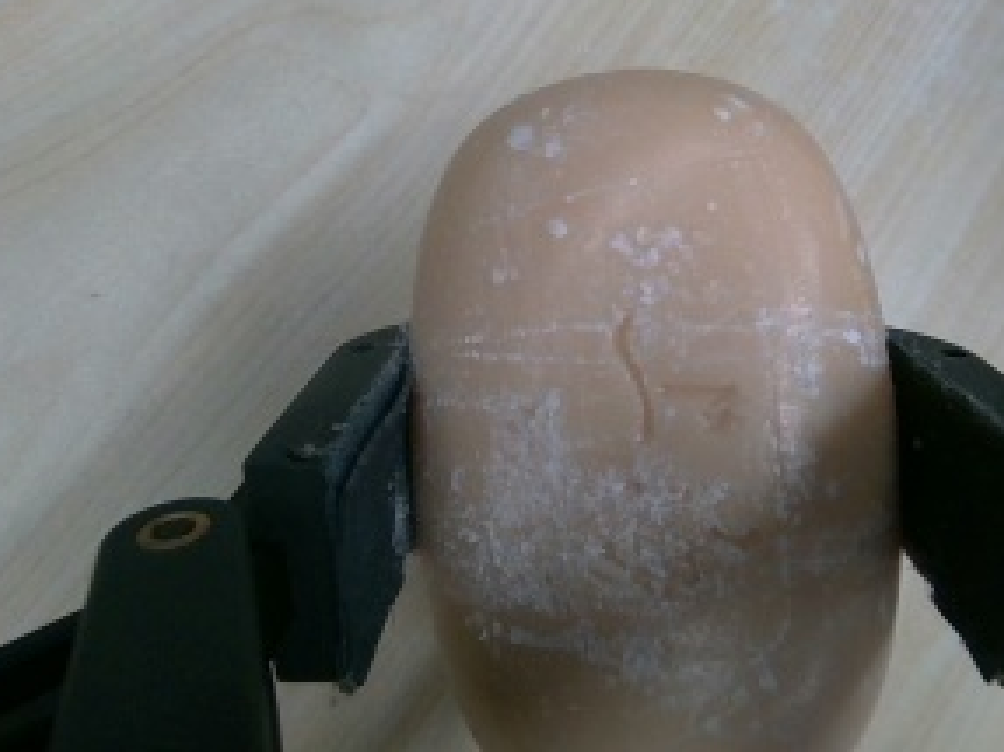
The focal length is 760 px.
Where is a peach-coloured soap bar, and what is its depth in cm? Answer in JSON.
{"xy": [659, 550], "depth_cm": 7.1}
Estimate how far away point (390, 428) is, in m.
0.078
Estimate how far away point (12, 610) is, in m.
0.121
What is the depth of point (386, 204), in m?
0.151
